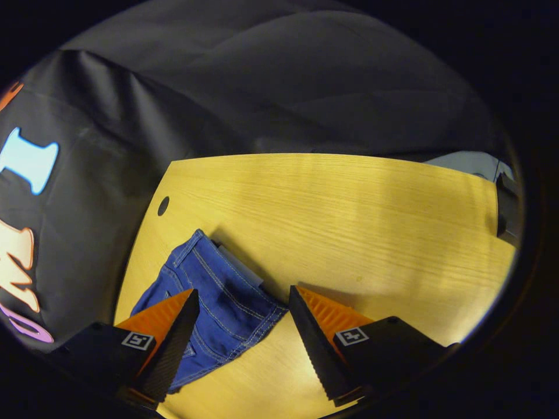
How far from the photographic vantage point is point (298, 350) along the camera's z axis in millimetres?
115

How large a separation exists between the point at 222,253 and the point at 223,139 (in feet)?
2.348

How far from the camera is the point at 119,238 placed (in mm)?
406

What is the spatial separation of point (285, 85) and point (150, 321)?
0.666 meters

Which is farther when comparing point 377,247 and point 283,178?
point 283,178

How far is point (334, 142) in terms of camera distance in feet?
2.127

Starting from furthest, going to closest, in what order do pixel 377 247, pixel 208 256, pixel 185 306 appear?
pixel 208 256 → pixel 377 247 → pixel 185 306

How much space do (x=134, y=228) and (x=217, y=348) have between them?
1.691 feet

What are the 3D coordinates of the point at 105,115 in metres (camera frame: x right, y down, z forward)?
(-0.558, -0.381, 0.335)

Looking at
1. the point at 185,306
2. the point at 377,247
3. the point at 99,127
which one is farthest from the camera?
the point at 99,127

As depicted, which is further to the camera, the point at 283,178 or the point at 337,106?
the point at 337,106

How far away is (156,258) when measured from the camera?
12.33 inches

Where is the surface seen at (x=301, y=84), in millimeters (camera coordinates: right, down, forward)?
(94, -438, 454)

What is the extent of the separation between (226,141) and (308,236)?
74.1 cm

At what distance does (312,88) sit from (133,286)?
2.703 ft

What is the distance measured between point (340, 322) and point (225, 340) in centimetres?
12.3

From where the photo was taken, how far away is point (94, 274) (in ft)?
1.030

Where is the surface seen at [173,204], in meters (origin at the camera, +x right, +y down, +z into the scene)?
(-0.233, -0.014, 0.367)

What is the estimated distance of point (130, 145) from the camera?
1.445 feet

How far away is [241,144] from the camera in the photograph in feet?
2.610

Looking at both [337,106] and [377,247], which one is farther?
[337,106]

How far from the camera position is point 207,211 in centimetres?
27.9

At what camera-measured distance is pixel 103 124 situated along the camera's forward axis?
1.104 ft
